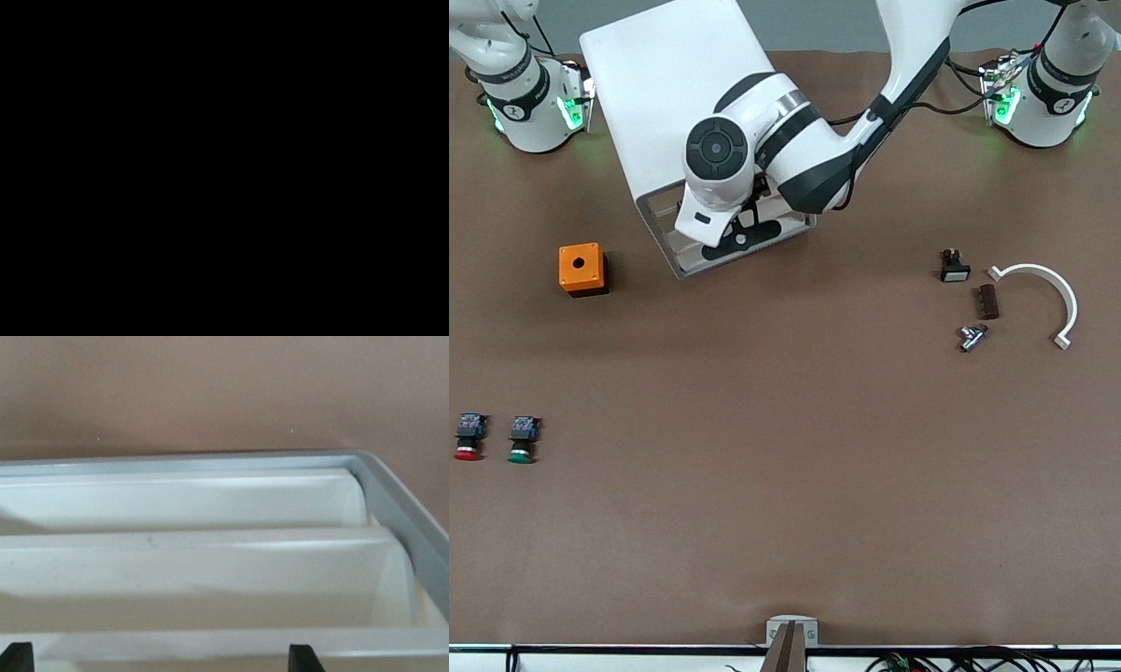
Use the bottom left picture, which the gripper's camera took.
### How distant is the drawer at [163, 648] from the gripper fingertips?
1.7 cm.

